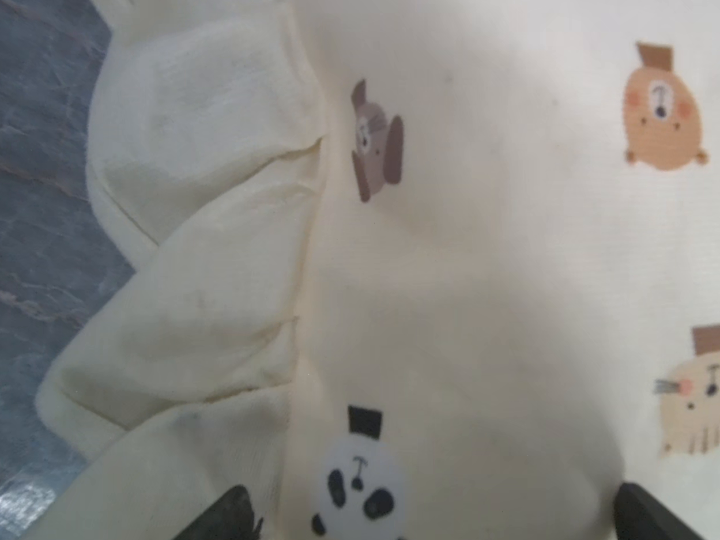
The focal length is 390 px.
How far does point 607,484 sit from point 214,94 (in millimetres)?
144

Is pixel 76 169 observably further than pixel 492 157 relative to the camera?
Yes

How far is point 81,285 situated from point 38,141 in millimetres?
49

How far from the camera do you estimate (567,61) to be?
0.230ft

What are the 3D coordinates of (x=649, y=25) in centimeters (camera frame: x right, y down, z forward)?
(6.1, -4.9, 7.2)

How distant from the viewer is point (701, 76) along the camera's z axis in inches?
2.89

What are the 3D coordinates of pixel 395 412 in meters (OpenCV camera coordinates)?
(0.009, 0.032, 0.093)

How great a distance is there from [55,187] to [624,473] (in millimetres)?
196

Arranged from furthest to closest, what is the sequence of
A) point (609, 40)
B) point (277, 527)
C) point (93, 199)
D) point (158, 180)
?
point (93, 199)
point (158, 180)
point (277, 527)
point (609, 40)

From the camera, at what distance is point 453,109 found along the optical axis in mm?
77

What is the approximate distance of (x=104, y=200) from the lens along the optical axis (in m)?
0.142

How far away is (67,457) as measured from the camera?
149mm

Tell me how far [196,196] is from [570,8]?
107 mm

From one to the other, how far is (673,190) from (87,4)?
206 millimetres

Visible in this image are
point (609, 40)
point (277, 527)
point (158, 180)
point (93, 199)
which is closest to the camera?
point (609, 40)

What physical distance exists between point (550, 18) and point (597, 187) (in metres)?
0.032

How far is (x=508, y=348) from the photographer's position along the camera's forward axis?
3.17 inches

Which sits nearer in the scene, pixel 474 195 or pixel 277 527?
pixel 474 195

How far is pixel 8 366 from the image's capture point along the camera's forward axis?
0.487 ft

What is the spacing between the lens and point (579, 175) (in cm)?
7.2

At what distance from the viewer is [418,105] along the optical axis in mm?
82

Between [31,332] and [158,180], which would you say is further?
[31,332]

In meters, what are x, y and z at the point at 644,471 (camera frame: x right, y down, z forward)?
(0.068, 0.045, 0.082)
